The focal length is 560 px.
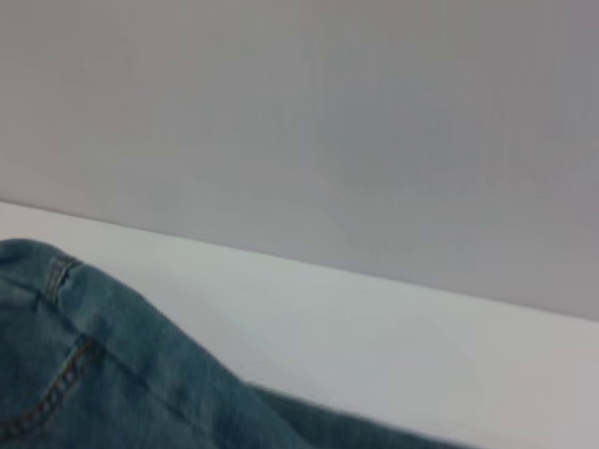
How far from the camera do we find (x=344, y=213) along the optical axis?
0.366m

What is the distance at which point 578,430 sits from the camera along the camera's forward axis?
10.55 inches

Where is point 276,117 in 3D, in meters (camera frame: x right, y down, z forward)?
(-0.018, -0.066, 0.344)

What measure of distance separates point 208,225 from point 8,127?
0.602 ft

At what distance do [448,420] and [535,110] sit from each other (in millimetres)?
158

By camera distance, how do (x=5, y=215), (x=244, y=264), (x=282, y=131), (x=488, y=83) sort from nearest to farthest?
(x=488, y=83), (x=282, y=131), (x=244, y=264), (x=5, y=215)

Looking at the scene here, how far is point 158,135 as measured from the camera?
0.395 metres

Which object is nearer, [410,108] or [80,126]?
[410,108]

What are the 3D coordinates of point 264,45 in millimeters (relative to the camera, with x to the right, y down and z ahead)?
(-23, -101, 318)

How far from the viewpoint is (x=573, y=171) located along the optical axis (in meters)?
0.289

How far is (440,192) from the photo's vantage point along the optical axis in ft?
1.072

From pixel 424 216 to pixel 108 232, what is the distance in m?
0.274

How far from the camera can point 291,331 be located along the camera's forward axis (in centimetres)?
35.0

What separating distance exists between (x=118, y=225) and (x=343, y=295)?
0.721 ft

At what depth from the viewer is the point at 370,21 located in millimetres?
287

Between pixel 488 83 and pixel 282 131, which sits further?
pixel 282 131

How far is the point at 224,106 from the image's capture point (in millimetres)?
355

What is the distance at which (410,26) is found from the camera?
280 mm

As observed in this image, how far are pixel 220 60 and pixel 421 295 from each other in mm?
192

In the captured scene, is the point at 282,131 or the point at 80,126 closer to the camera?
the point at 282,131

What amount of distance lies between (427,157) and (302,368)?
0.138 m

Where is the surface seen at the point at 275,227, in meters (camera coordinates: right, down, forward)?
(-0.022, 0.001, 0.402)

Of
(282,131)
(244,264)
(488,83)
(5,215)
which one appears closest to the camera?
(488,83)
